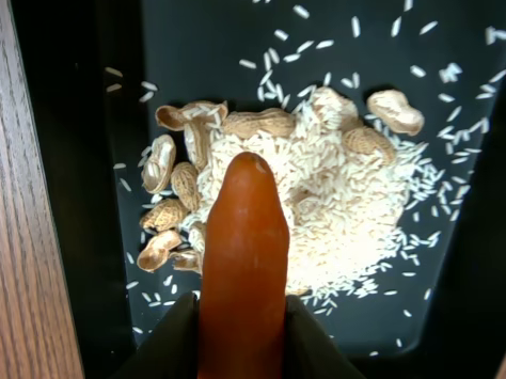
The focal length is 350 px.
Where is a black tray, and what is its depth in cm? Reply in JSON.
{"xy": [95, 33], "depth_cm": 13.0}
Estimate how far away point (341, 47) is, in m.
0.14
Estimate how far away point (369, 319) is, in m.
0.20
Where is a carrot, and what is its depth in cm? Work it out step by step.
Position in the image: (247, 230)
Opposite edges: (203, 264), (286, 269)
Span in the image = sqrt((286 - 203)**2 + (269 - 264)**2) = 83 px
Physical span ~ 1.9 cm
Distance from the camera = focal length * physical span / span in the image = 350 * 1.9 / 83 = 8.0 cm
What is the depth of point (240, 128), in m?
0.14
